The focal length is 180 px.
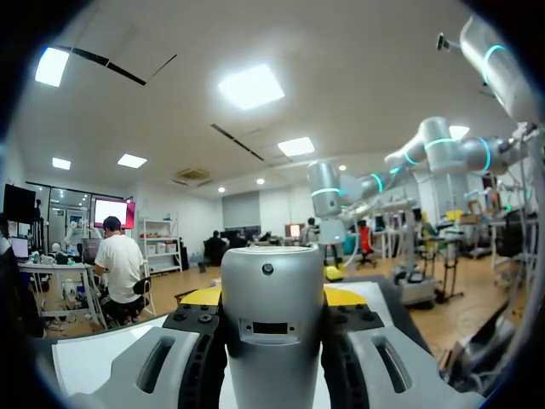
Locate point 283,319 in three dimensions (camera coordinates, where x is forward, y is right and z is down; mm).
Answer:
(66, 3, 45)

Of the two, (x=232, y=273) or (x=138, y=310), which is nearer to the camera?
(x=232, y=273)

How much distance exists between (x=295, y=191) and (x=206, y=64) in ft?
14.282

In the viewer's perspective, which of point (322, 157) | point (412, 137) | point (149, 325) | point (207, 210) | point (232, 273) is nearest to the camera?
point (232, 273)

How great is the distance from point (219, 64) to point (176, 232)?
4.658 metres

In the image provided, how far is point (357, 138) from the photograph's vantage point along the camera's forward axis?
3073 mm

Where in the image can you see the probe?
(272, 324)

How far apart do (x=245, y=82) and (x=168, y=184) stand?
426.6cm

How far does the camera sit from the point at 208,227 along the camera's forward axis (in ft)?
18.564

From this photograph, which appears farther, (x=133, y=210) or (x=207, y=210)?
(x=207, y=210)

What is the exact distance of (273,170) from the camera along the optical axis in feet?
14.795

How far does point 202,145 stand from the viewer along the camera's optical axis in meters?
2.937

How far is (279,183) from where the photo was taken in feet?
17.758

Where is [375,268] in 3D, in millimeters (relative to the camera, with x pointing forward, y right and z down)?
(3115, 1994, 1167)

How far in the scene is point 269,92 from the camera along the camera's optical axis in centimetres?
179.7

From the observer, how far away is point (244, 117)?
7.648ft

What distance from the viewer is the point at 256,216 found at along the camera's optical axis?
5.555 meters

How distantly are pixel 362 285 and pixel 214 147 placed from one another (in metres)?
3.268
